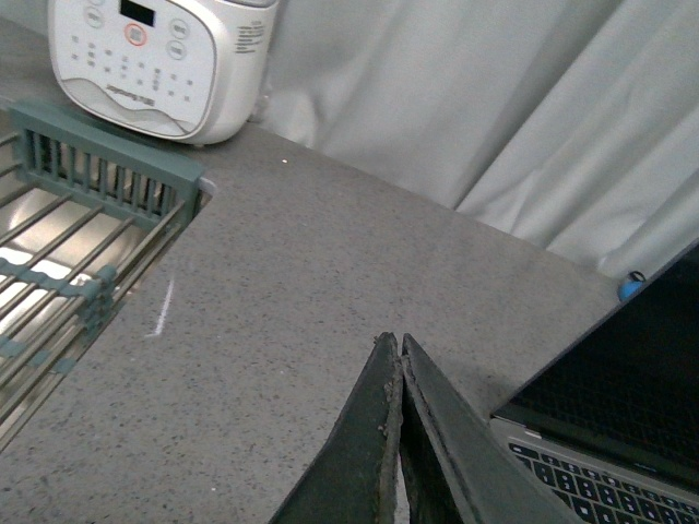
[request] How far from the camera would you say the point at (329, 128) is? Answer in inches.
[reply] approx. 24.8 inches
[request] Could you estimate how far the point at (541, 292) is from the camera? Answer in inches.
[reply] approx. 22.6 inches
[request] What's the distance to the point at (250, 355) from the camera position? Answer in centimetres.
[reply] approx. 32.5 centimetres
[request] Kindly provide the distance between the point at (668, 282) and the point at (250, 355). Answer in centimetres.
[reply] approx. 27.3 centimetres
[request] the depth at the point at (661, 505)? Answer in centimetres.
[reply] approx. 37.2 centimetres
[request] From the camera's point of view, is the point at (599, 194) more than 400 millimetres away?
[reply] yes
